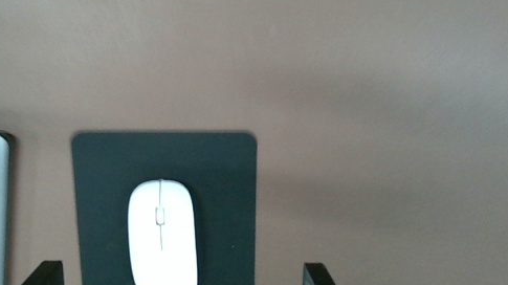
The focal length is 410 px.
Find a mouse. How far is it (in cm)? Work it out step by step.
Location: (161, 231)
Endpoints: (129, 241), (195, 237)
Span in pixels = sqrt((195 - 129)^2 + (241 - 237)^2) = 66 px
Physical span ≈ 5.7 cm
Depth = focal length * physical span / span in pixels = 410 * 5.7 / 66 = 35.4 cm
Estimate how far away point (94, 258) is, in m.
0.377
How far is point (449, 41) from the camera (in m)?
0.328
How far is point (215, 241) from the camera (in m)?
0.369
